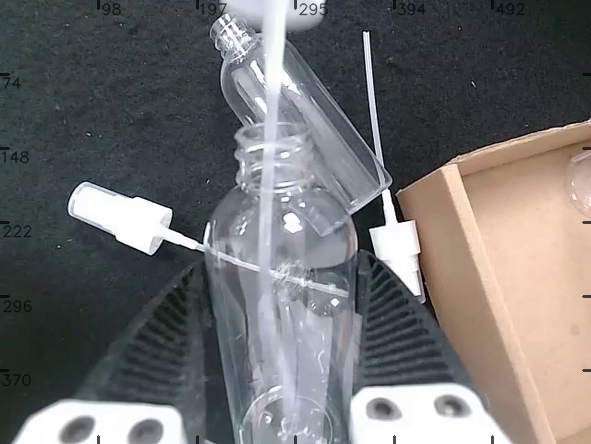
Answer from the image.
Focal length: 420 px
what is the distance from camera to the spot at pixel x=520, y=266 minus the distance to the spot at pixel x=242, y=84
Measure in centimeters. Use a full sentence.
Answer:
Measured from the camera, the spot at pixel x=520, y=266 sits behind the spot at pixel x=242, y=84 by 3.4 cm.
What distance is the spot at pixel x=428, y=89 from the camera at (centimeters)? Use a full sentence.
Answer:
The camera depth at the spot at pixel x=428, y=89 is 24.0 cm.
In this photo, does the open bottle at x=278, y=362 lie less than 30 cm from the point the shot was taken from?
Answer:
Yep.
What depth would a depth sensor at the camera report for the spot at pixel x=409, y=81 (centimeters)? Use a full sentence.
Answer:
Along the camera's viewing axis, the spot at pixel x=409, y=81 is 23.9 cm out.
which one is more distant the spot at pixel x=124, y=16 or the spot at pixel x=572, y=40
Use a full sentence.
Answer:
Of the spot at pixel x=124, y=16 and the spot at pixel x=572, y=40, the camera is farther from the spot at pixel x=572, y=40.
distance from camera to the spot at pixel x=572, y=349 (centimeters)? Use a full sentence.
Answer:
The image puts the spot at pixel x=572, y=349 at a depth of 22.4 cm.
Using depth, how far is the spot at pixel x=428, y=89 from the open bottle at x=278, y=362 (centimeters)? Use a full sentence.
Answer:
Measured in 3D, the distance from the spot at pixel x=428, y=89 to the open bottle at x=278, y=362 is 18.6 cm.
